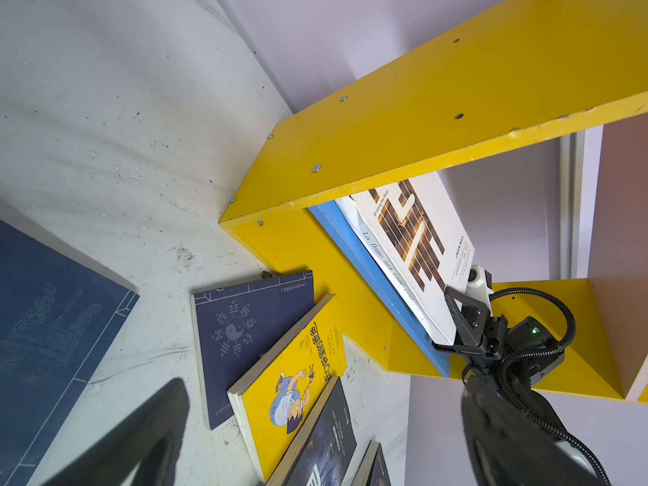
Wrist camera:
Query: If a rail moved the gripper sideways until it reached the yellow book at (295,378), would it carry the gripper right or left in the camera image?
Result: Left
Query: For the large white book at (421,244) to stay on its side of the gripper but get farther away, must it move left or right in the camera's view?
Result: Right
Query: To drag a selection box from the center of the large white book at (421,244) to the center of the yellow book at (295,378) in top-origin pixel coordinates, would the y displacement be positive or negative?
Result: Positive
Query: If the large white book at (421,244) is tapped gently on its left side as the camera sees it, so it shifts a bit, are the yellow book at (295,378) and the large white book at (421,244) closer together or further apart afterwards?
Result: Further apart
